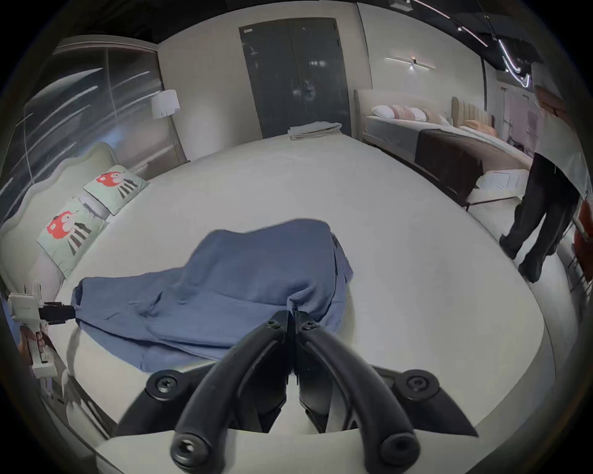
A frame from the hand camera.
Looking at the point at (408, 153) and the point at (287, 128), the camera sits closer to the point at (408, 153).
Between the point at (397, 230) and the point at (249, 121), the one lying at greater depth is the point at (249, 121).
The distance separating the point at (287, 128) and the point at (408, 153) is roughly 6.0 ft.
